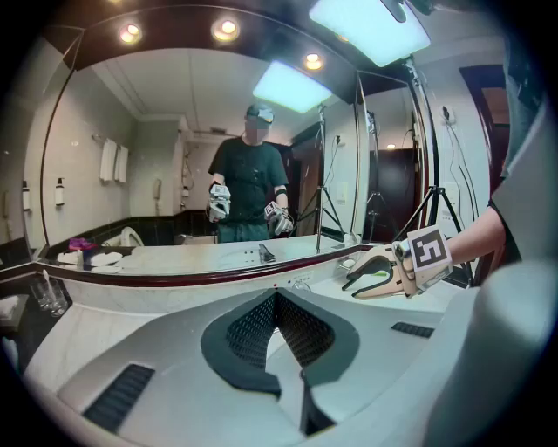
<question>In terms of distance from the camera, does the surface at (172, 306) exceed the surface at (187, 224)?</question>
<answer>No.</answer>
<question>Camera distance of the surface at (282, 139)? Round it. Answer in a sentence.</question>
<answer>Seen from the camera, the surface at (282, 139) lies at a depth of 204 centimetres.</answer>
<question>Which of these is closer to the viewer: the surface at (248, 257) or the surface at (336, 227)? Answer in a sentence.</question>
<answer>Of the surface at (248, 257) and the surface at (336, 227), nearest the camera position is the surface at (248, 257).</answer>
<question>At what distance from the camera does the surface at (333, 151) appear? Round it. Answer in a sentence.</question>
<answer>The surface at (333, 151) sits 101 centimetres from the camera.</answer>
